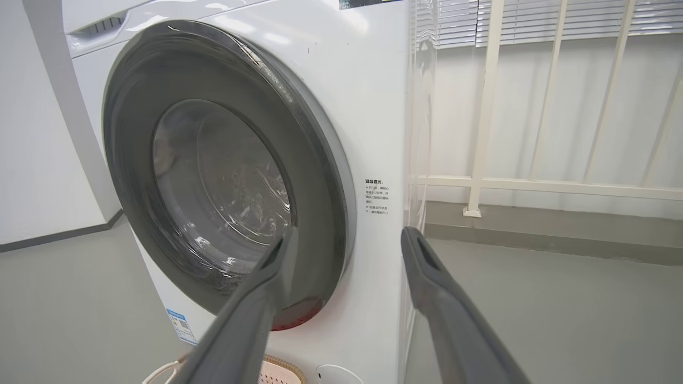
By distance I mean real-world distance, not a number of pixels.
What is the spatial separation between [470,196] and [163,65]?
105.1 cm

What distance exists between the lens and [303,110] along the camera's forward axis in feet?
0.899

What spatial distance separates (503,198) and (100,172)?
2063mm

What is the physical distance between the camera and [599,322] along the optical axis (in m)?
0.632

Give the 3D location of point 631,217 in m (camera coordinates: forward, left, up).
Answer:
(1.010, -1.200, -0.117)

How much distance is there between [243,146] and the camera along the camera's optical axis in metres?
0.431

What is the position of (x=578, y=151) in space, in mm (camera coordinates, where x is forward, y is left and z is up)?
(945, -894, 140)

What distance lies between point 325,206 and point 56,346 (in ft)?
3.226

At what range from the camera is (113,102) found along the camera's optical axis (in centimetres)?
38.5

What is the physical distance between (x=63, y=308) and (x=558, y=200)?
1.919 m

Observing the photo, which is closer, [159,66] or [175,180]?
[159,66]

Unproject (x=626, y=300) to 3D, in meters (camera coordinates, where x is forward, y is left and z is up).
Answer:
(0.684, -0.808, -0.312)

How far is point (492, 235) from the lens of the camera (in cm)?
100.9

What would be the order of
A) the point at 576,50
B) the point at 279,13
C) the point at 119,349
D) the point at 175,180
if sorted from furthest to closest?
the point at 576,50, the point at 119,349, the point at 175,180, the point at 279,13

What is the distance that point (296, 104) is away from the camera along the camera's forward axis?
0.271 meters

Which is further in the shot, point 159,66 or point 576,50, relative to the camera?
point 576,50

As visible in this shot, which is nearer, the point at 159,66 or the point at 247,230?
the point at 159,66

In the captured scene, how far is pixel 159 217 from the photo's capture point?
1.599ft

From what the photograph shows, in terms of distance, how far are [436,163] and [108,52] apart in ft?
3.436

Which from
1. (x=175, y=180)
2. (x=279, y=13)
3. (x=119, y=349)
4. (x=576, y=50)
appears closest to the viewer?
(x=279, y=13)

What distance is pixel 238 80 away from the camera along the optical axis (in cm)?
29.5

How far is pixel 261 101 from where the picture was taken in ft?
0.957

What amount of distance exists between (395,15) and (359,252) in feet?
0.910
